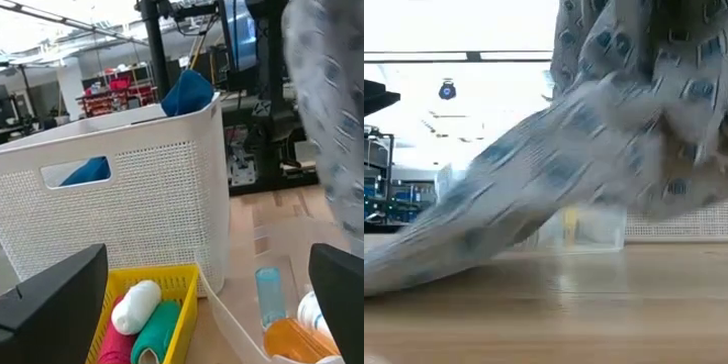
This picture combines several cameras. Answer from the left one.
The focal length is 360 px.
The tool-frame vertical offset from the gripper line to the orange pack at (297, 340) comes out to 14.3 centimetres down.
From the viewpoint of this photo, the orange pack at (297, 340) is 27.3 centimetres away.
With respect to the fingers, the orange pack at (297, 340) is located on the right.
